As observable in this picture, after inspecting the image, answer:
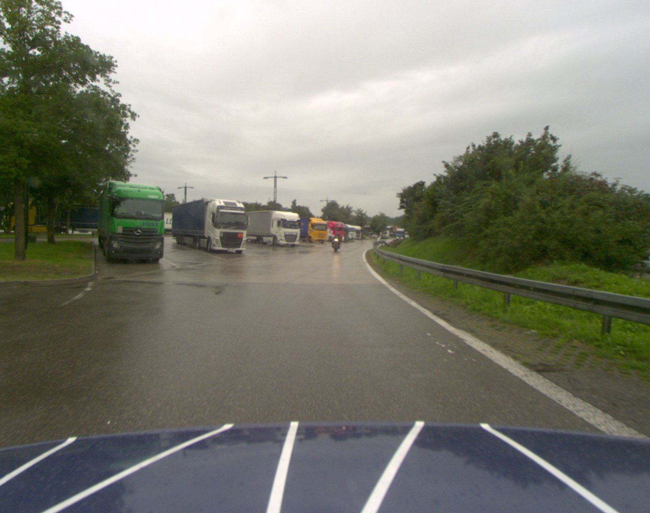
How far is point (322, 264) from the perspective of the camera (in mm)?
18964

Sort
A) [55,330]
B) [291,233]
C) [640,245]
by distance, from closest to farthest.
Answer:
[55,330], [640,245], [291,233]

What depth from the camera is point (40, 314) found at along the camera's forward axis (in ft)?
23.6

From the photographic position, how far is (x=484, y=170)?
47.9 feet

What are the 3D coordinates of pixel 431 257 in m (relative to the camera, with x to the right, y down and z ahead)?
(5.62, 0.01, 20.70)

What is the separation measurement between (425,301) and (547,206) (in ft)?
18.1

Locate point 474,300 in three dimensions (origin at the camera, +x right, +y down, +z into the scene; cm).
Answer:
(329, 97, 867)

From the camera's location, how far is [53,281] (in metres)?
10.4

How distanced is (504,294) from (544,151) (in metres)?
10.9

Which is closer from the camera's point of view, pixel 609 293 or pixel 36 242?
pixel 609 293

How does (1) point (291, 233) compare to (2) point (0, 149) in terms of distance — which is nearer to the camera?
(2) point (0, 149)

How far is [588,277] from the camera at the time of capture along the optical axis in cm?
960

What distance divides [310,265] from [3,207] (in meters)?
38.8

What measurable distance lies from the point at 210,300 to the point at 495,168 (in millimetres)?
11443

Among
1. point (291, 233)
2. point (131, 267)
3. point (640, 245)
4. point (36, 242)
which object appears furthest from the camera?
point (291, 233)

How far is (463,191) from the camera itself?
58.2 feet

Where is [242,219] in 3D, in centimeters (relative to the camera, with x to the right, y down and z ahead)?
(-615, -271, 2666)

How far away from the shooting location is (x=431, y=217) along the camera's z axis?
88.7ft

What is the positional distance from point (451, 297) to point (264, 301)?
4.43 m

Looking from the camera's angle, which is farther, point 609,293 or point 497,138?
point 497,138

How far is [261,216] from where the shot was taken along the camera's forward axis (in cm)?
4530

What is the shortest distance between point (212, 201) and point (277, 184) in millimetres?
26388

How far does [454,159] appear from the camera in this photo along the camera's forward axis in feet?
48.8
